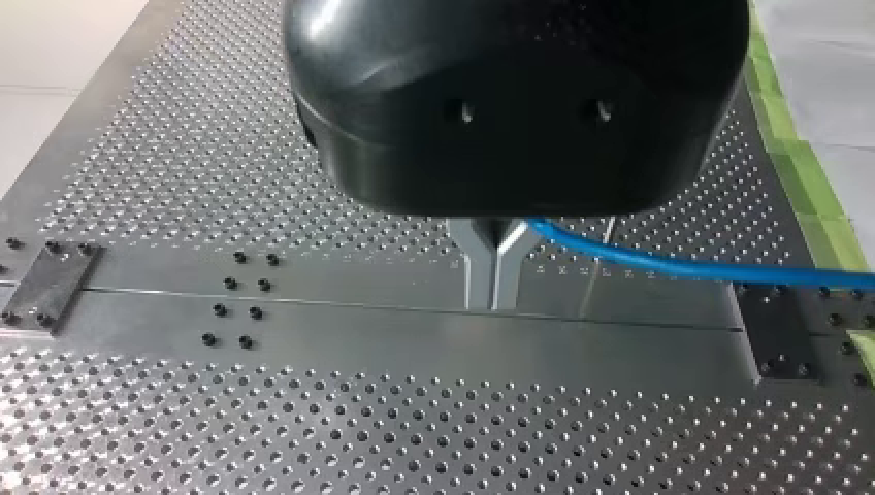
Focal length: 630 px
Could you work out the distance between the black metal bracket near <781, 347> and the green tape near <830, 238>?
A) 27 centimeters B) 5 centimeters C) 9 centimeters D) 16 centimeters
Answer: D) 16 centimeters
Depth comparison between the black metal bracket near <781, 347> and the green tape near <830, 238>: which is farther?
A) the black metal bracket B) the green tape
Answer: B) the green tape
